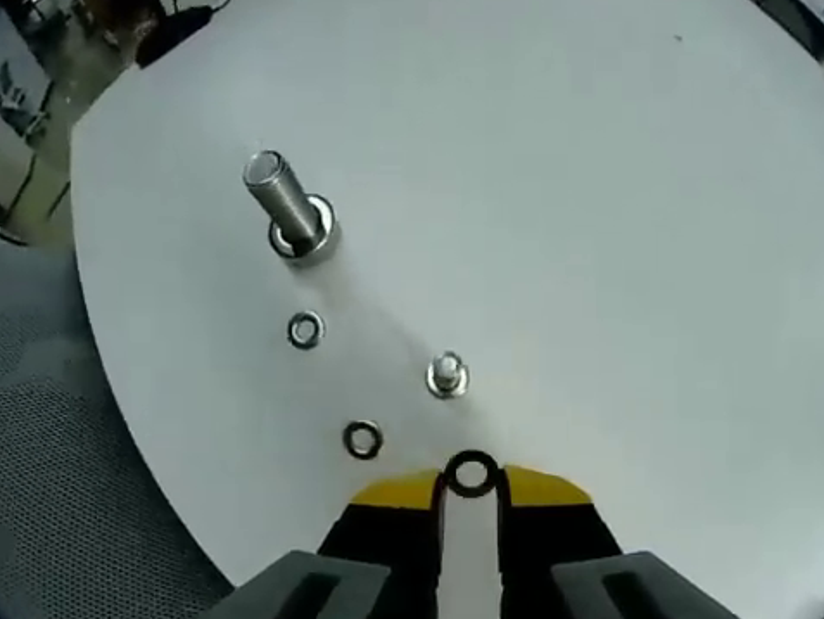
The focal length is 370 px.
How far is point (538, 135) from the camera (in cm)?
20.8
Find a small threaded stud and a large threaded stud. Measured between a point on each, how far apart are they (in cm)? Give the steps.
Small threaded stud: pixel (446, 377), depth ≈ 17.0 cm
Large threaded stud: pixel (287, 206), depth ≈ 13.8 cm
Offset across the image ≈ 10.0 cm
Depth offset = 17.0 − 13.8 = 3.2 cm
Total distance = √(offset across the image² + depth offset²) = √(10.0² + 3.2²) = 10.5 cm
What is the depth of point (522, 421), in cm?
16.6
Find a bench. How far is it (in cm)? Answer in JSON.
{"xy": [653, 206], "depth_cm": 19.9}
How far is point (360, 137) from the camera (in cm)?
20.3
